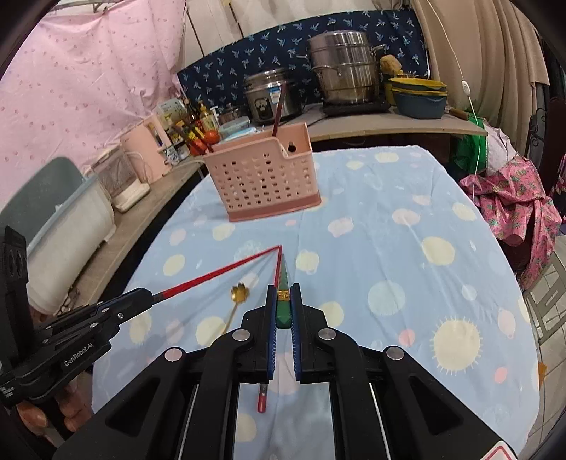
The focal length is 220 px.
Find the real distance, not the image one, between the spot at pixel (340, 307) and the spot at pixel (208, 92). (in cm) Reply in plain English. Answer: Measured in 3D, the distance from the spot at pixel (340, 307) to the spot at pixel (208, 92) is 141.1 centimetres.
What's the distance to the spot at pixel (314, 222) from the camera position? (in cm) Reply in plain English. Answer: The camera is separated from the spot at pixel (314, 222) by 36.6 centimetres.
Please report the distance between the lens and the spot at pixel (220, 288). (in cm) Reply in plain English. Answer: Measured from the camera, the spot at pixel (220, 288) is 31.5 centimetres away.
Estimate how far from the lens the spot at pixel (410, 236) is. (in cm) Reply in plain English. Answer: Seen from the camera, the spot at pixel (410, 236) lies at a depth of 28.8 centimetres.
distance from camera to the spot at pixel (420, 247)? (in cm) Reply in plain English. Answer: The z-distance from the camera to the spot at pixel (420, 247) is 26.9 centimetres.
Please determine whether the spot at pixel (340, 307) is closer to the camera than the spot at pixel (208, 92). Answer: yes
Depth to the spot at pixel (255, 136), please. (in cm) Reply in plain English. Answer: By my estimate, the spot at pixel (255, 136) is 37.5 centimetres from the camera.
